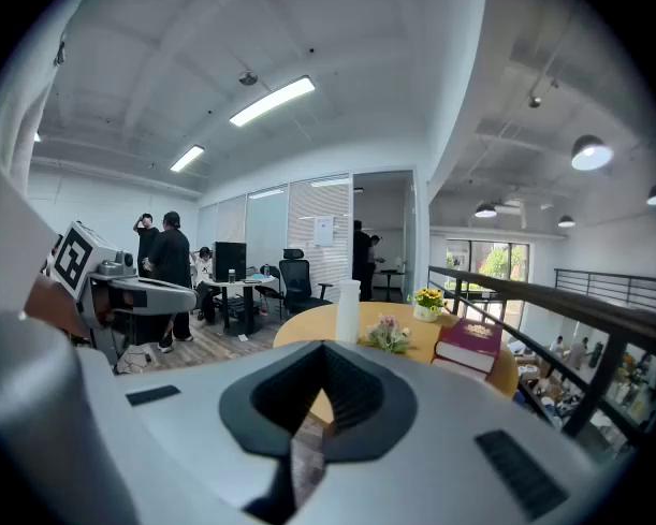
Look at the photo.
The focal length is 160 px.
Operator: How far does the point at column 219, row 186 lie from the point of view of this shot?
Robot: 3.389 m.
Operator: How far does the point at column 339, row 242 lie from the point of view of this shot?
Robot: 2.298 m.
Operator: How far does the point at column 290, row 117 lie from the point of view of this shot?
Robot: 2.272 m.
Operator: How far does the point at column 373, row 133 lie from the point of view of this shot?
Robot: 2.041 m.
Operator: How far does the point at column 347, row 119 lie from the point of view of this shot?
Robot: 2.158 m.
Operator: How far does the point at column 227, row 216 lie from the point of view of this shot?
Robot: 3.255 m.
